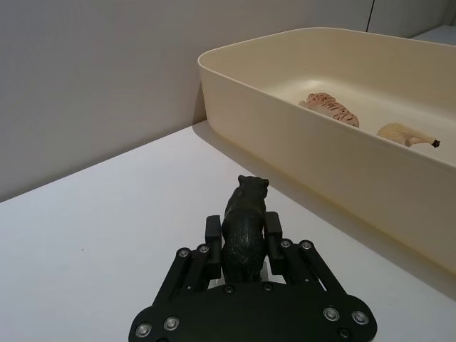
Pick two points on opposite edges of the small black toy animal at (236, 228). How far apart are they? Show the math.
True size ≈ 2.4 cm
Edge pixels: (221, 228), (263, 230)
Size in the image = √((263 − 221)² + (230 − 228)²) = 42 px
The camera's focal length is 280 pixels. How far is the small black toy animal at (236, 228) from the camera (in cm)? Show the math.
Depth = focal length × true size / size in the image = 280 × 2.4 / 42 = 16.0 cm
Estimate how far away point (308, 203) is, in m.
0.238
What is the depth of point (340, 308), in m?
0.108
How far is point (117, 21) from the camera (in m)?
0.234
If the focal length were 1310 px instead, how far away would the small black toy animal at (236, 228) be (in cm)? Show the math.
Depth = focal length × true size / size in the image = 1310 × 2.4 / 42 = 74.9 cm
